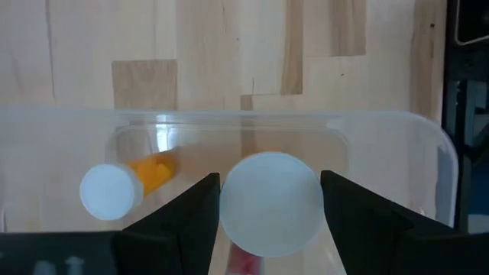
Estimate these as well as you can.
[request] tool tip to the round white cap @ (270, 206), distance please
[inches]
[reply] roughly 0.5 in
